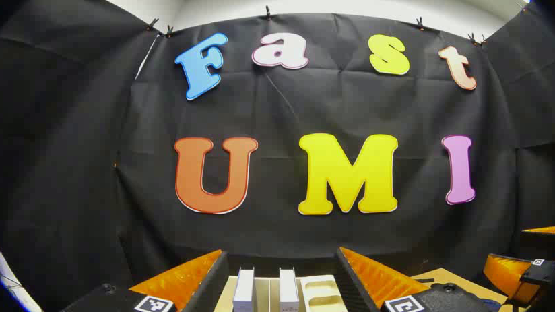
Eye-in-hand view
Point x=419, y=202 is how far from point x=430, y=177?
Options: 178 mm | 106 mm
106 mm

Guess how far point x=419, y=202 is from the lens.
Options: 4876 mm | 1202 mm | 2421 mm | 597 mm
597 mm

Of the two, point x=142, y=63 and point x=430, y=177, which is closest to the camera?
Options: point x=142, y=63 | point x=430, y=177
point x=430, y=177

From where this photo was taken, how far away is point x=392, y=310?
Options: 93 mm | 58 mm
58 mm

